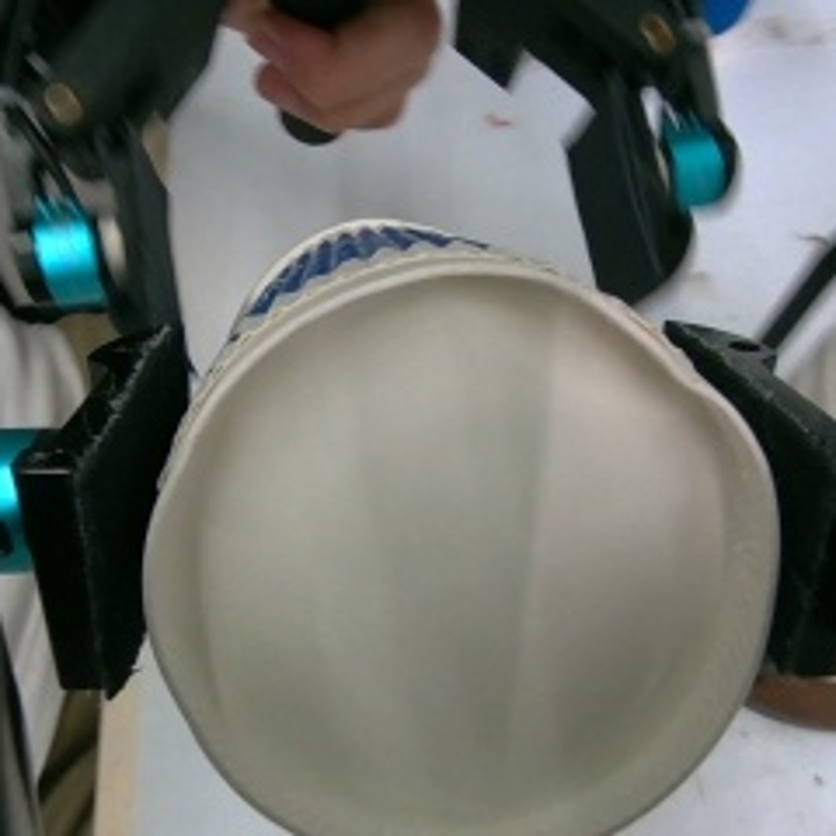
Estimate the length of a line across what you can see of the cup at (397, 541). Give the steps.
Physical span: about 6.4 cm
Edge pixels: (173, 455), (752, 678)
Apparent span = sqrt((752 - 173)^2 + (678 - 455)^2) = 620 px
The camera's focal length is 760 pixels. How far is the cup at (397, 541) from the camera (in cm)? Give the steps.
Depth = focal length * physical span / apparent span = 760 * 6.4 / 620 = 7.8 cm
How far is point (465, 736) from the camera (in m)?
0.081
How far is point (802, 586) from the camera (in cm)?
7.6
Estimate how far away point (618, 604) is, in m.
0.078
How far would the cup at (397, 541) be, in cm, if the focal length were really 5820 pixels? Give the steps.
Depth = focal length * physical span / apparent span = 5820 * 6.4 / 620 = 60.1 cm
